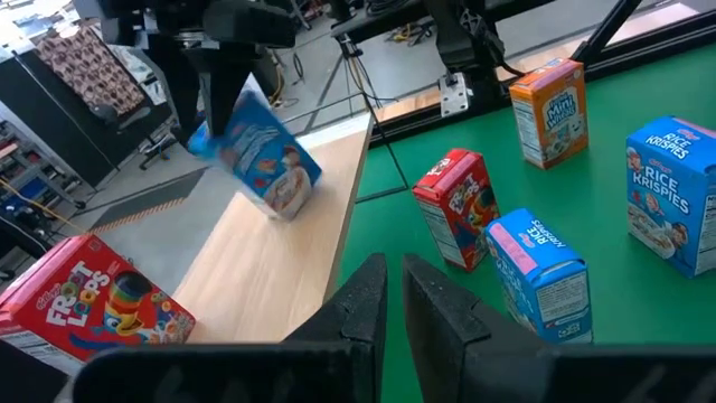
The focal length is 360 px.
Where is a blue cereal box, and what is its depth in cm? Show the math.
Location: (257, 157)
Opposite edges: (228, 123), (306, 201)
Apparent size = √((306 - 228)² + (201 - 123)²) = 110 px
Physical size ≈ 11.8 cm
Distance from the camera = focal length · physical size / apparent size = 360 · 11.8 / 110 = 38.6 cm
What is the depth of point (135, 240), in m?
3.058
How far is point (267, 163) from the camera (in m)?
0.365
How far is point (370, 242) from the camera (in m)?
0.541
